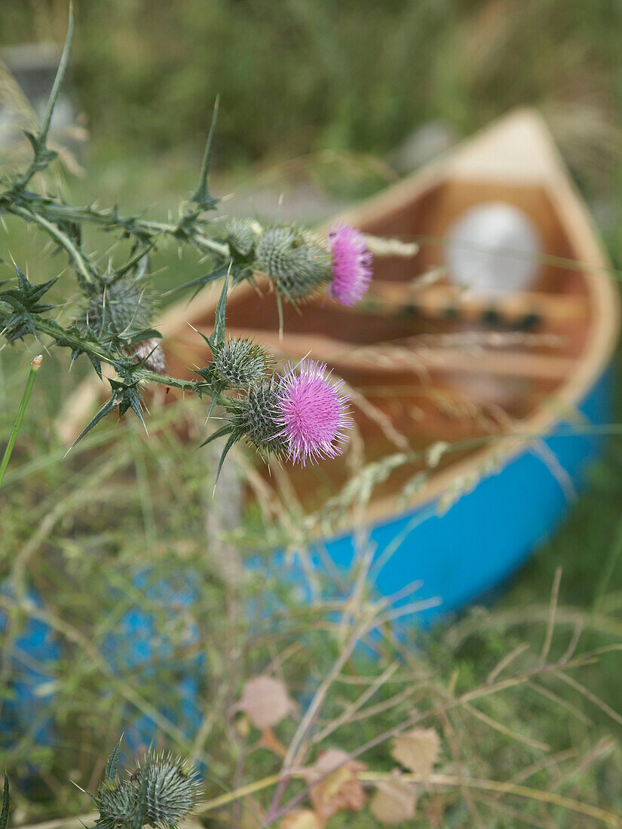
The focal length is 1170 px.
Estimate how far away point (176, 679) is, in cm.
58.2
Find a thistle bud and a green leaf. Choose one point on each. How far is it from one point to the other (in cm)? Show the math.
Thistle bud: pixel (293, 260), depth ~ 45.8 cm
Green leaf: pixel (205, 166), depth ~ 45.8 cm
Gap across the image ~ 5.1 cm
Depth gap = 45.8 - 45.8 = 0.0 cm
Straight-line distance = sqrt(gap across the image**2 + depth gap**2) = sqrt(5.1**2 + 0.0**2) = 5.1 cm
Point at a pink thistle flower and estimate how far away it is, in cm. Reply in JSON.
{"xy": [311, 412], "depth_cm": 40.6}
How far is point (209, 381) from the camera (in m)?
0.406
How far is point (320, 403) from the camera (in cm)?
40.6
